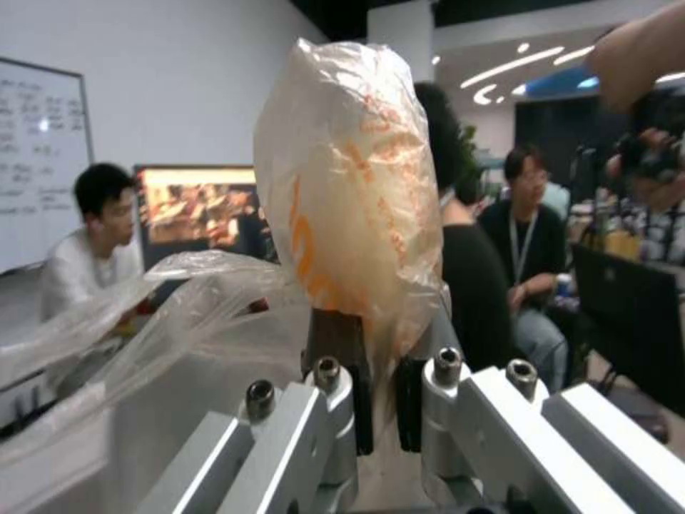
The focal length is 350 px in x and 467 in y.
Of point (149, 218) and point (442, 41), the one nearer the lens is point (149, 218).
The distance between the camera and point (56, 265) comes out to 128 centimetres.
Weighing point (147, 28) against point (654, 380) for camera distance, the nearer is point (654, 380).
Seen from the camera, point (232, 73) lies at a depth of 349 centimetres.
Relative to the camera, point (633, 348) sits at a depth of 117 centimetres.
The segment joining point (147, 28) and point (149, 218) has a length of 211 centimetres.
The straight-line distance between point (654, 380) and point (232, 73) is 362 centimetres.
